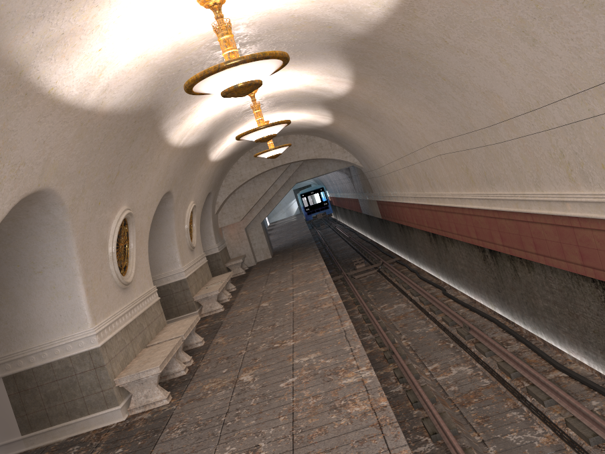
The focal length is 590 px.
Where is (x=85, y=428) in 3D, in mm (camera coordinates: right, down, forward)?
(-2723, 2521, 7421)

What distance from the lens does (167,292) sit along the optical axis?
43.9 ft

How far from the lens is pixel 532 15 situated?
4.63 metres

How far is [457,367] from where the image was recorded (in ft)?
29.4

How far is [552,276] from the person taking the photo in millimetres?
7572

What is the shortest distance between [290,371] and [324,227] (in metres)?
37.9

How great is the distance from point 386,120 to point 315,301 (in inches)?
147

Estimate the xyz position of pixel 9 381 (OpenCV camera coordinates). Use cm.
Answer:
(-366, 193, 737)

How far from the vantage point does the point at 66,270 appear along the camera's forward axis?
720cm

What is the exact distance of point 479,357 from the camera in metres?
8.85

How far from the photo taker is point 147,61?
6.16 metres

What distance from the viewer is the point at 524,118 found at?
6.27 meters

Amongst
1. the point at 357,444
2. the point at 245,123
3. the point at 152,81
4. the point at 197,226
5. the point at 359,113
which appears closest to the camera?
the point at 357,444

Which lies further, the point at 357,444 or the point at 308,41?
the point at 308,41

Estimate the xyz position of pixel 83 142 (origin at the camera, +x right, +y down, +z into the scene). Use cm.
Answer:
(-235, -91, 630)

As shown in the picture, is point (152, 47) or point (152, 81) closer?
point (152, 47)

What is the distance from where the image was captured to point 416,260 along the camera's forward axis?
17.1 meters

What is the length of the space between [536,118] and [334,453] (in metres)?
3.79

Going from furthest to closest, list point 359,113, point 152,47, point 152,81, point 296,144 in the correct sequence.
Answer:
point 296,144
point 359,113
point 152,81
point 152,47

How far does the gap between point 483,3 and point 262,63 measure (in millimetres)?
1908

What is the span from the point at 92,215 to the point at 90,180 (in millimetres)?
611

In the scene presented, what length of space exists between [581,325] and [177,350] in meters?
5.49

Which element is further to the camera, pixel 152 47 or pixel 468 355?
pixel 468 355
